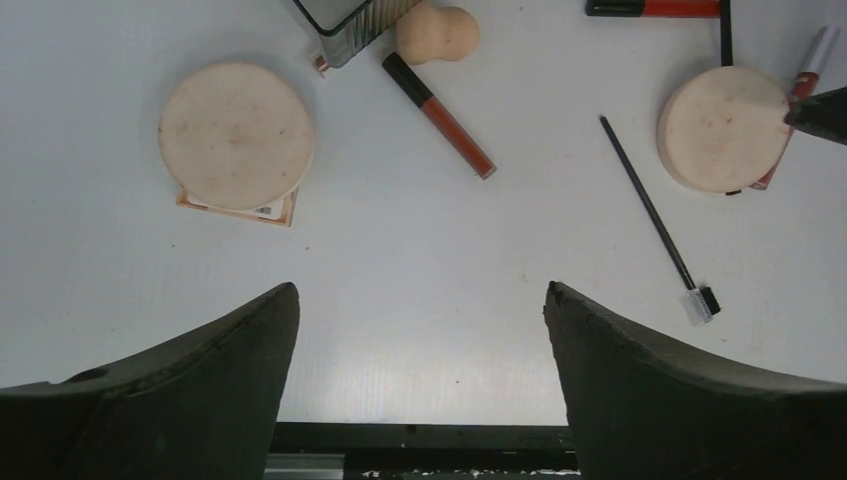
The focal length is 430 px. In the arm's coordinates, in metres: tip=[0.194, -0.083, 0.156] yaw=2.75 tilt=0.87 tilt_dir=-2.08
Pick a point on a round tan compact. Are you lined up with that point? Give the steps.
Round tan compact: pixel (237, 132)
Going straight down, the gripper lands at: (394, 263)
Gap right in the image ≈ -0.096 m
Gap up in the image ≈ 0.084 m
Image right, in the arm's axes = (cos(yaw), sin(yaw)) = (cos(2.75), sin(2.75)) = (-0.924, 0.382)
Image up, in the arm's axes = (-sin(yaw), cos(yaw)) = (-0.382, -0.924)
Move = gap right * image right + gap up * image up = -0.096 * (-0.924, 0.382) + 0.084 * (-0.382, -0.924) = (0.057, -0.114) m
New position = tip + move = (0.194, -0.083) + (0.057, -0.114) = (0.251, -0.197) m
Length of the move = sqrt(0.057^2 + (-0.114)^2) = 0.127 m
Lined up (within 0.02 m)? 0.127 >= 0.02, so no
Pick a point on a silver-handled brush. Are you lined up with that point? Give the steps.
Silver-handled brush: pixel (701, 297)
Going straight down, the gripper lands at: (394, 263)
Gap right in the image ≈ 0.234 m
Gap up in the image ≈ -0.030 m
Image right, in the arm's axes = (cos(yaw), sin(yaw)) = (cos(2.75), sin(2.75)) = (-0.924, 0.382)
Image up, in the arm's axes = (-sin(yaw), cos(yaw)) = (-0.382, -0.924)
Move = gap right * image right + gap up * image up = 0.234 * (-0.924, 0.382) + (-0.030) * (-0.382, -0.924) = (-0.205, 0.117) m
New position = tip + move = (0.194, -0.083) + (-0.205, 0.117) = (-0.011, 0.034) m
Length of the move = sqrt((-0.205)^2 + 0.117^2) = 0.236 m
Lined up (within 0.02 m)? 0.236 >= 0.02, so no
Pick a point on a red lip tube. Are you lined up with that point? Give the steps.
Red lip tube: pixel (419, 94)
Going straight down, the gripper lands at: (394, 263)
Gap right in the image ≈ 0.017 m
Gap up in the image ≈ 0.114 m
Image right, in the arm's axes = (cos(yaw), sin(yaw)) = (cos(2.75), sin(2.75)) = (-0.924, 0.382)
Image up, in the arm's axes = (-sin(yaw), cos(yaw)) = (-0.382, -0.924)
Move = gap right * image right + gap up * image up = 0.017 * (-0.924, 0.382) + 0.114 * (-0.382, -0.924) = (-0.059, -0.099) m
New position = tip + move = (0.194, -0.083) + (-0.059, -0.099) = (0.135, -0.182) m
Length of the move = sqrt((-0.059)^2 + (-0.099)^2) = 0.115 m
Lined up (within 0.02 m)? 0.115 >= 0.02, so no
